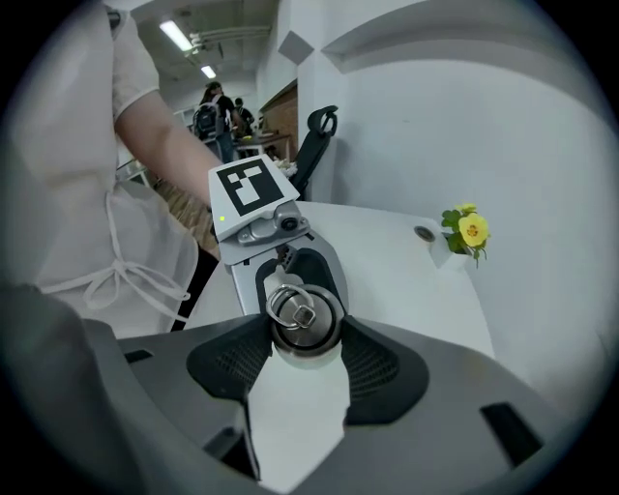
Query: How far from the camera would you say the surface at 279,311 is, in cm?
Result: approximately 9.6 cm
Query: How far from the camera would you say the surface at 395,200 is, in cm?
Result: approximately 67.8 cm
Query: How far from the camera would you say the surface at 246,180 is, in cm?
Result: approximately 13.2 cm
